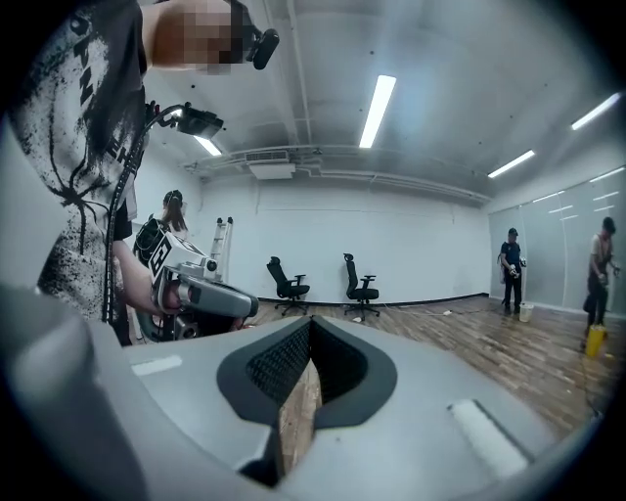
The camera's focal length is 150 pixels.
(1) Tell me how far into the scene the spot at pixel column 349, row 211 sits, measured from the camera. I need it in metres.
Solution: ~3.255 m
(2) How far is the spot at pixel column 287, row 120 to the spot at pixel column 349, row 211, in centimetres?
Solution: ~223.7 cm
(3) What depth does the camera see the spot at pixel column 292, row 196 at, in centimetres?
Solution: ~336.7 cm
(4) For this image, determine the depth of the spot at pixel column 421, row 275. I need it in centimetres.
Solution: ~299.5 cm
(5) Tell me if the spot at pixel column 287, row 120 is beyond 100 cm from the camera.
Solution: yes
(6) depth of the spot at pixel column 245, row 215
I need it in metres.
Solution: ~3.396 m
